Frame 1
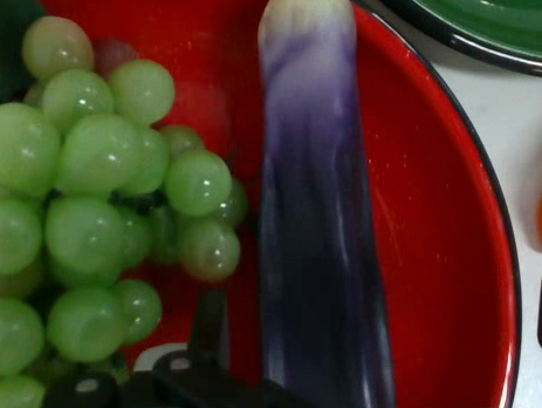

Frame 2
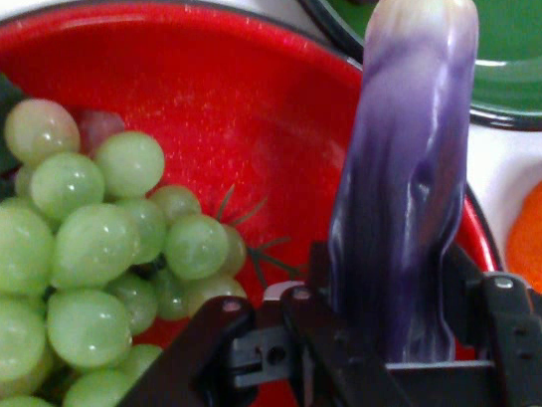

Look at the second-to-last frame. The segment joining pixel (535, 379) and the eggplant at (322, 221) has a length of 12.1 centimeters.
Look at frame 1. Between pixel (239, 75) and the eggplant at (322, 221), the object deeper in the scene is pixel (239, 75).
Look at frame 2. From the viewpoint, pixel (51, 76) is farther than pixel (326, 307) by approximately 7.1 centimeters.
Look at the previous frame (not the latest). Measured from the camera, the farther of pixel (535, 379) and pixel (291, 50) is pixel (535, 379).
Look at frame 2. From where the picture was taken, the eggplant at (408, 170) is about 15.9 centimeters away.
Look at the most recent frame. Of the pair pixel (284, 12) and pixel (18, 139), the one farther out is pixel (284, 12).
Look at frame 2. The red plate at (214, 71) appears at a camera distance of 22.2 centimeters.
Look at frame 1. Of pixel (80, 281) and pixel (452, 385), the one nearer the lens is pixel (80, 281).
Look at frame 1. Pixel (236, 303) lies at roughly 25.4 centimeters from the camera.
